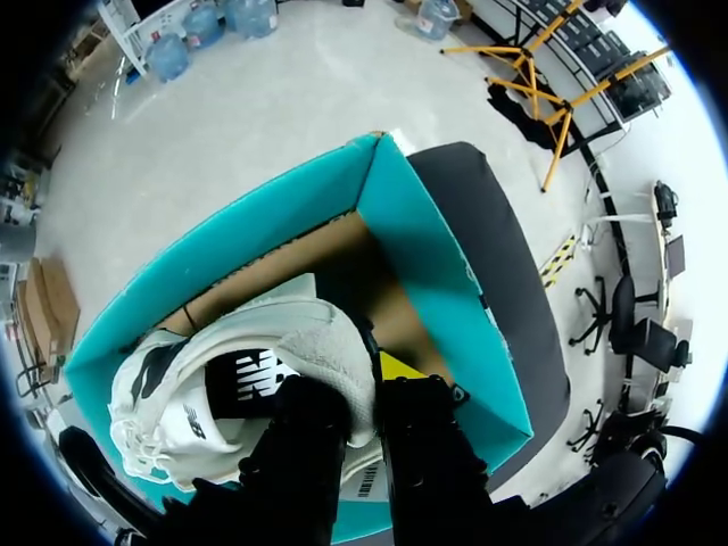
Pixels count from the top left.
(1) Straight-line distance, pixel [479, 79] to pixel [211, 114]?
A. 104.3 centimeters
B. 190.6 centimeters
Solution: B. 190.6 centimeters
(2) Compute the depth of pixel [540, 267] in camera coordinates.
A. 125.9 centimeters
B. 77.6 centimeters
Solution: A. 125.9 centimeters
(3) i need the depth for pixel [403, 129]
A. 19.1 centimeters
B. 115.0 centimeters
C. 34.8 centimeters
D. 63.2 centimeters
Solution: B. 115.0 centimeters
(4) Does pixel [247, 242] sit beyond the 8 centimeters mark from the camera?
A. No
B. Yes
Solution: B. Yes
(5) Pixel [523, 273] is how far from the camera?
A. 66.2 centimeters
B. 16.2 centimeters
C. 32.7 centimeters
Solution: C. 32.7 centimeters
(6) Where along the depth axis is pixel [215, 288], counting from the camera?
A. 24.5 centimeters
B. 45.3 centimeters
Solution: A. 24.5 centimeters
